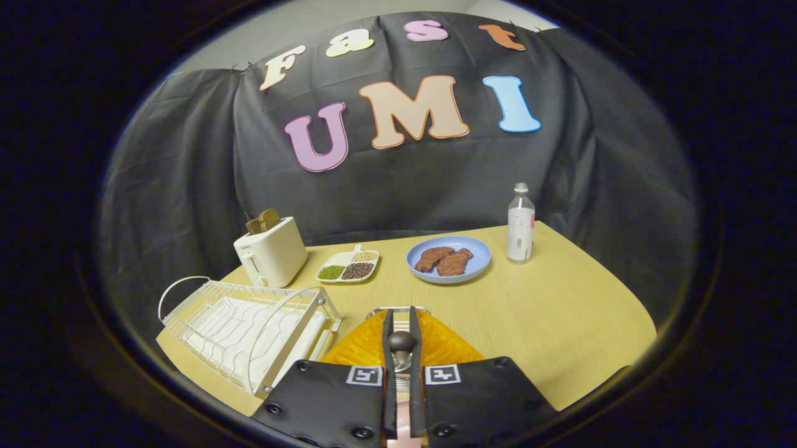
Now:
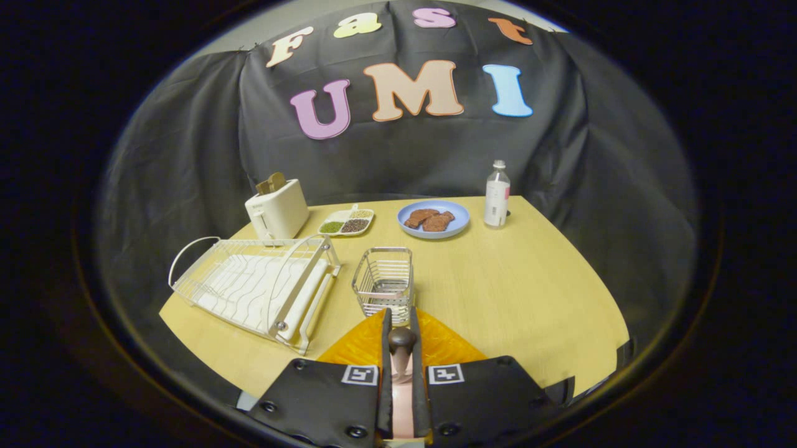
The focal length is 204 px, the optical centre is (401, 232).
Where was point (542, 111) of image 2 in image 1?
[549, 123]
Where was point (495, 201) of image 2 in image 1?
[520, 232]
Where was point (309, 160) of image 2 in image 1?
[306, 195]
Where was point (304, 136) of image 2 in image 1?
[301, 168]
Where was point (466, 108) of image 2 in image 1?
[472, 128]
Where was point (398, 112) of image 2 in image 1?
[399, 137]
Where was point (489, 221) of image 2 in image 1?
[514, 255]
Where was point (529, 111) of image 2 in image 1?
[537, 124]
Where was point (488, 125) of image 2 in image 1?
[497, 144]
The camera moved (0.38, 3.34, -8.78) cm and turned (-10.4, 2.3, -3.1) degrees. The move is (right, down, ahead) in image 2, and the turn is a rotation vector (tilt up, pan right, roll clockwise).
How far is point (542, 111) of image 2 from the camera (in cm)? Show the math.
In image 1: (549, 123)
Lens distortion: too large to triangulate
Estimated depth: about 54.0 cm
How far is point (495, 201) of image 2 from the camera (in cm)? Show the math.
In image 1: (520, 232)
Lens distortion: too large to triangulate
Estimated depth: about 48.7 cm
